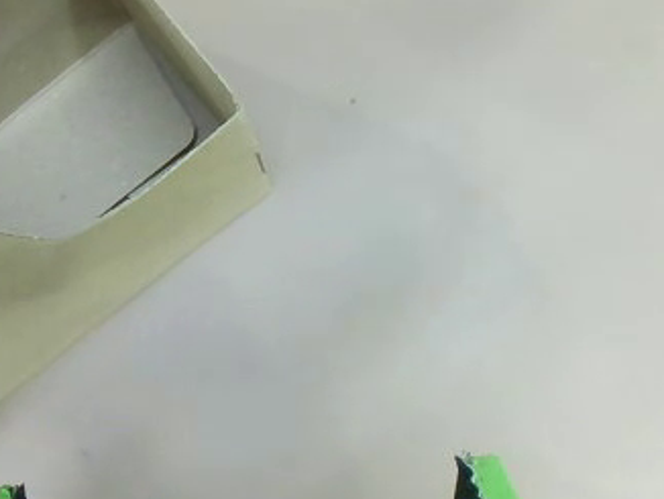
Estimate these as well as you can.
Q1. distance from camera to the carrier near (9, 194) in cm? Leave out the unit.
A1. 24.7

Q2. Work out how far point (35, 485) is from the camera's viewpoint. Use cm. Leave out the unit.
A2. 23.1

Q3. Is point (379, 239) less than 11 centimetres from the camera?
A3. no

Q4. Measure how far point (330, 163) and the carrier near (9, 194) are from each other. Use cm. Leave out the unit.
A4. 11.5

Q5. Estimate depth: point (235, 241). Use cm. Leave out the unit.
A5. 24.4

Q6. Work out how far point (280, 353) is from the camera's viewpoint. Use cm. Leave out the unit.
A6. 23.8

